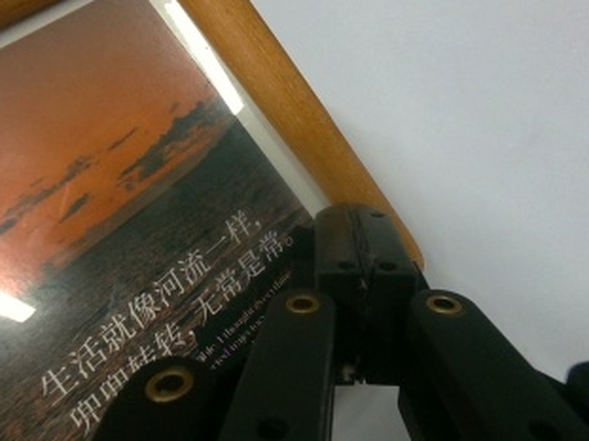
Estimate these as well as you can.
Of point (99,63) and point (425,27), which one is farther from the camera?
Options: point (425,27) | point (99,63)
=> point (425,27)
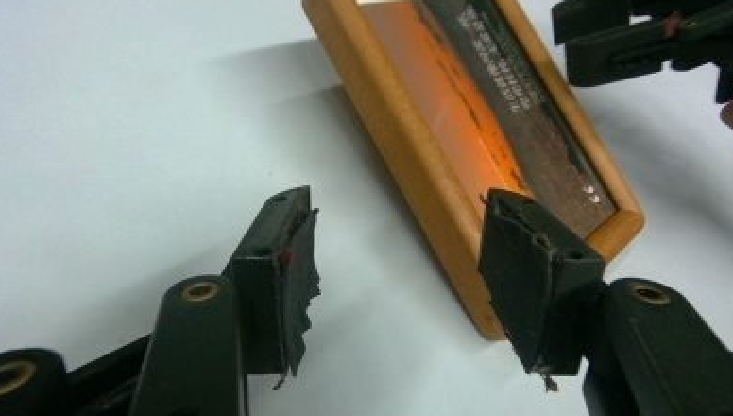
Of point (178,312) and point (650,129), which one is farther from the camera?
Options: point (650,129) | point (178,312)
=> point (650,129)
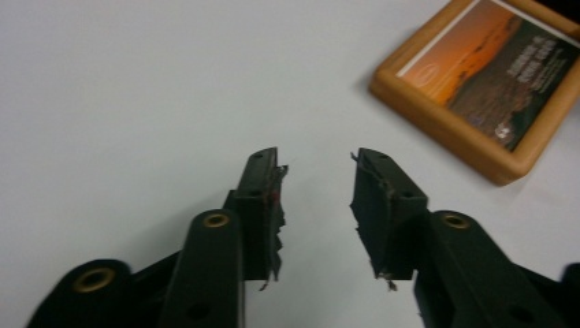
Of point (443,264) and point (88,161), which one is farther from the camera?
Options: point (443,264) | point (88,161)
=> point (88,161)
